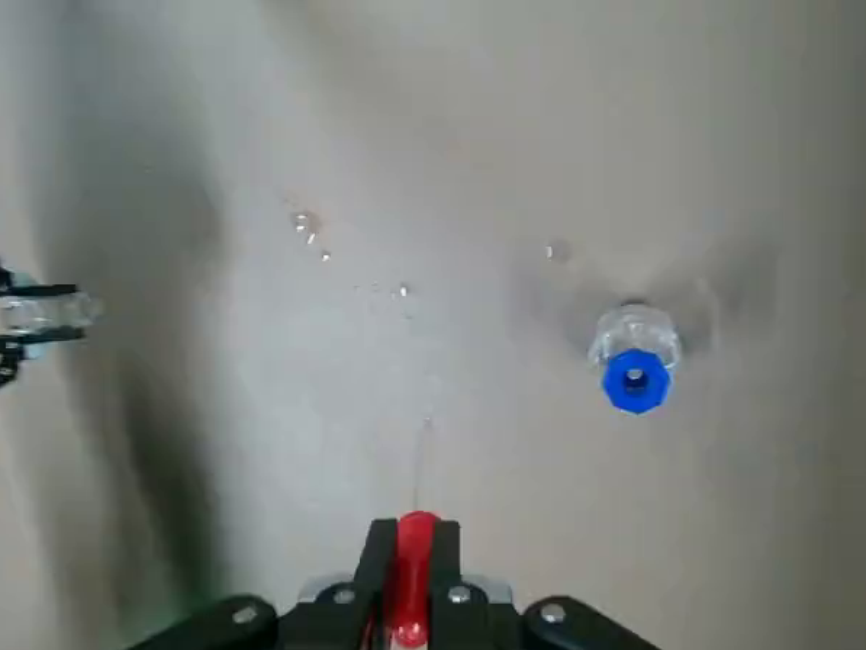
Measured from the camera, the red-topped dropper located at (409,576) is 136 mm away.
